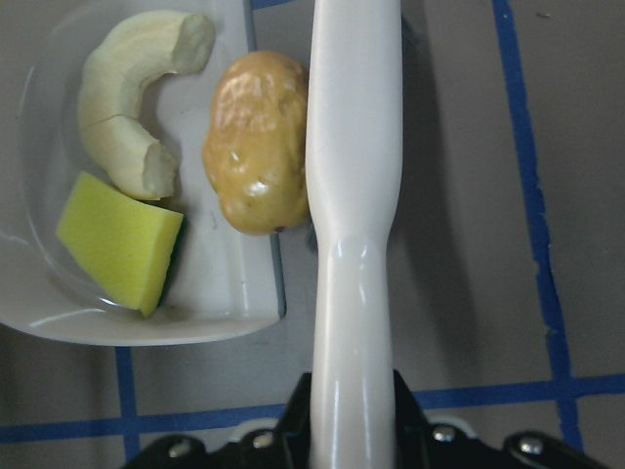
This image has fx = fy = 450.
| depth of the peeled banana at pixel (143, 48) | 25.4 cm |
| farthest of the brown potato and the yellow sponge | the yellow sponge |
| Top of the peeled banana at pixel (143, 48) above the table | 1.9 cm |
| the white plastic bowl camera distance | 25.7 cm |
